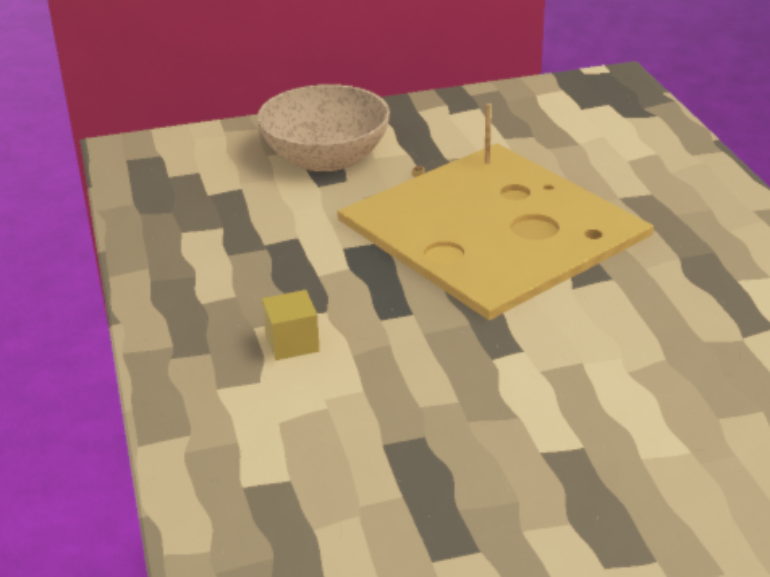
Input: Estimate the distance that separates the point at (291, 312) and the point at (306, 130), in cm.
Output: 30.6 cm
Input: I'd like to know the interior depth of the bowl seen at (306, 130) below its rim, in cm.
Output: 3.4 cm
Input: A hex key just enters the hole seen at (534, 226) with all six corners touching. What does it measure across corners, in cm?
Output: 3.7 cm
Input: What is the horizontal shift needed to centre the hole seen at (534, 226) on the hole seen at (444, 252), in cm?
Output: 7.7 cm
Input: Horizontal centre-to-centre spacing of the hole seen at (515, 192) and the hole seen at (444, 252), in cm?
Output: 10.4 cm
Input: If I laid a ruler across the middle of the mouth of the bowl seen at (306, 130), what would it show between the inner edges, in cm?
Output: 10.5 cm
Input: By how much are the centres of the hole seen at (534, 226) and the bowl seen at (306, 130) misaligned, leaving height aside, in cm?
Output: 21.5 cm
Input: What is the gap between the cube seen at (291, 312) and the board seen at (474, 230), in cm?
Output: 9.9 cm
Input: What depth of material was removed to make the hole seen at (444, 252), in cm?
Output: 0.4 cm
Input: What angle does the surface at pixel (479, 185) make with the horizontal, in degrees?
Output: 0 degrees
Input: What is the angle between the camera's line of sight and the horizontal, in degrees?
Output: 35 degrees
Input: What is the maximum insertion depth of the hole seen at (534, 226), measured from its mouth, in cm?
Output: 0.6 cm
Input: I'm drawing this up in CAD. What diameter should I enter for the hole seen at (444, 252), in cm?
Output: 3.0 cm
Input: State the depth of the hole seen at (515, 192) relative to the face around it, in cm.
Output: 0.6 cm
